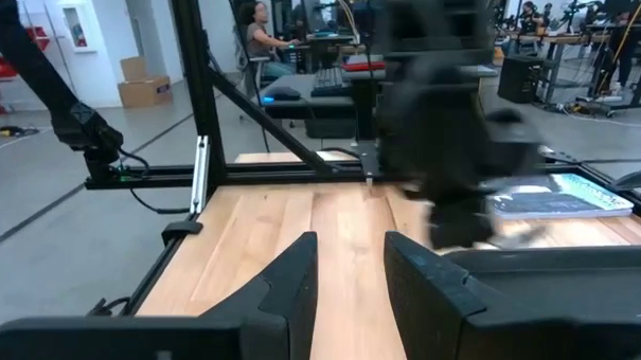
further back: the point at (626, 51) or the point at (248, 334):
the point at (626, 51)
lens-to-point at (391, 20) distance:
26 centimetres
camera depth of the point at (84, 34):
426 centimetres
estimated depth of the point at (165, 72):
521 centimetres
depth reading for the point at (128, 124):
392 centimetres
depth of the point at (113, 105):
465 centimetres
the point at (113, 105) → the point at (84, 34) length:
89 centimetres
